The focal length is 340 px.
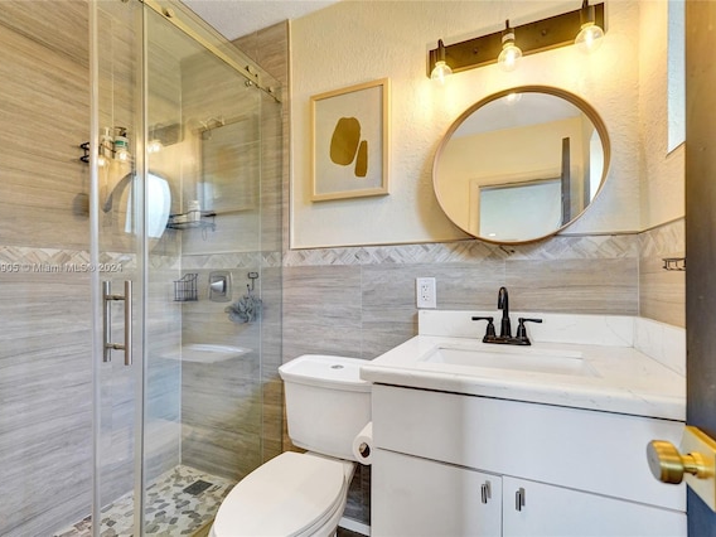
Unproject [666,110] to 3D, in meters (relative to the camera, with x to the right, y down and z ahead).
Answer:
(0.86, -0.44, 0.93)

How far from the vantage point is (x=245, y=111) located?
1.68 m

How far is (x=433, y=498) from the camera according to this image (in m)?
0.82

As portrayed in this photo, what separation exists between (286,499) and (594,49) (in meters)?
1.79

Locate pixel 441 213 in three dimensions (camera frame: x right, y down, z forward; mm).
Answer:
(340, -222, 1353)

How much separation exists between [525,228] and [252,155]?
1320 mm

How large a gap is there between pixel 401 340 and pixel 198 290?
98 centimetres

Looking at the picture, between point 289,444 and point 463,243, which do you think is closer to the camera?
point 463,243

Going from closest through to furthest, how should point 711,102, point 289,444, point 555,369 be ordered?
1. point 711,102
2. point 555,369
3. point 289,444

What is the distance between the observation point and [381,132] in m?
1.46

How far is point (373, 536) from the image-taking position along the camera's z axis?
88 centimetres

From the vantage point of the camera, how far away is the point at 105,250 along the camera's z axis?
1157mm

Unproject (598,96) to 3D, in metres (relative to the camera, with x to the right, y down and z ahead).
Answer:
(0.83, -0.60, 1.15)

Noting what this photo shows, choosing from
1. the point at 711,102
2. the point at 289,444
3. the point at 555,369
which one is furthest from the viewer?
the point at 289,444

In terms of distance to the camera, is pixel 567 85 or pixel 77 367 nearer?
pixel 567 85

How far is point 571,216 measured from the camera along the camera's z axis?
116 cm

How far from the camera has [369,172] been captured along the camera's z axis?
148cm

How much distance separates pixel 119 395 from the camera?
1248mm

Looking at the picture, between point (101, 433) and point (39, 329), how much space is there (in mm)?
608

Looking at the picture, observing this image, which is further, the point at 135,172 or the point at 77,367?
the point at 77,367

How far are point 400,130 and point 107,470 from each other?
169 centimetres

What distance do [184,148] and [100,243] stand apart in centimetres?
59

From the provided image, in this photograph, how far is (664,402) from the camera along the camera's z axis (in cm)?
63
